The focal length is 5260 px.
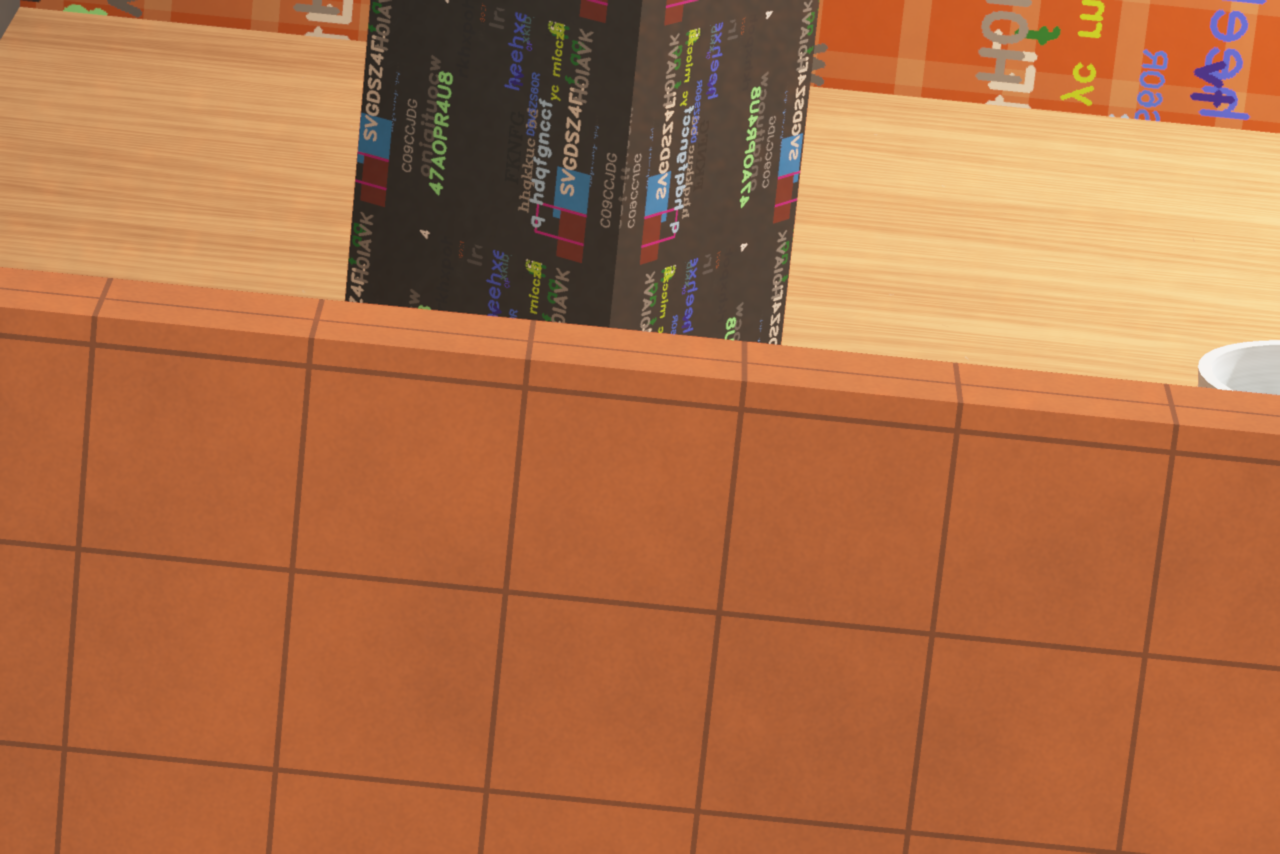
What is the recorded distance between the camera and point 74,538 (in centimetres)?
76.8

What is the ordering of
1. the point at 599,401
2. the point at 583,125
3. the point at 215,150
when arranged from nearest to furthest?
1. the point at 599,401
2. the point at 583,125
3. the point at 215,150

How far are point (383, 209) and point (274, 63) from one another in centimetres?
67.6

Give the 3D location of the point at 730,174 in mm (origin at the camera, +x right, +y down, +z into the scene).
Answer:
(20, -55, 1154)

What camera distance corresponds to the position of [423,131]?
1.146 m

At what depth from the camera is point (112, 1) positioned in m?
1.865

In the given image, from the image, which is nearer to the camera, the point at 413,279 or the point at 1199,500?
the point at 1199,500

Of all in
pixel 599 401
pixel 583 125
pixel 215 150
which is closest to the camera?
pixel 599 401

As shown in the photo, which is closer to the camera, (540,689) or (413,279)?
(540,689)

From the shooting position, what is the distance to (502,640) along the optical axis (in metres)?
0.771

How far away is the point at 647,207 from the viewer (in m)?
1.129

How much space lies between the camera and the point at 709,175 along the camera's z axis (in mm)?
1147

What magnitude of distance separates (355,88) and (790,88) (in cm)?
65.1

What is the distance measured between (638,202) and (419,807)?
14.29 inches

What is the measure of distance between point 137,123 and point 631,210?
0.630 metres

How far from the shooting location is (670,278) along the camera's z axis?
1.144m

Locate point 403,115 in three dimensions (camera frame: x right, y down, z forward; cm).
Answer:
(-5.2, -6.8, 114.8)

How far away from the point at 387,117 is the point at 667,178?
65mm

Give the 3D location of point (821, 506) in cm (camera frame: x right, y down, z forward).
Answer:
(2.6, 1.2, 76.4)

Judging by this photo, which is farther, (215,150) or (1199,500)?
(215,150)

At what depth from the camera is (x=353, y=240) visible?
116.3cm

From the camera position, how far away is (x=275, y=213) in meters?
1.642

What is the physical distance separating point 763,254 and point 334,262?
0.439 metres
